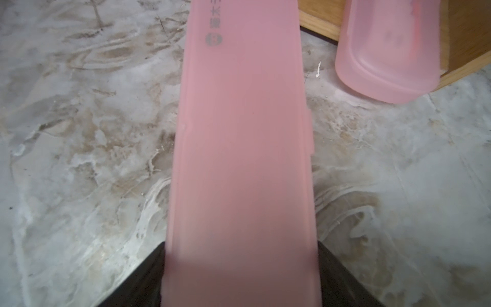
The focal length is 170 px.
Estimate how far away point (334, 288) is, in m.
0.076
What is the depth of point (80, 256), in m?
0.113
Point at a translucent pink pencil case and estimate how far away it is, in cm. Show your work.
Position in the image: (387, 56)
Opposite edges: (337, 51), (439, 51)
Apparent size = 439 - 337 = 102 px
True size ≈ 8.1 cm
Depth = focal length · true size / apparent size = 170 · 8.1 / 102 = 13.5 cm
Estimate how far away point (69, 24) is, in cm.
15.3
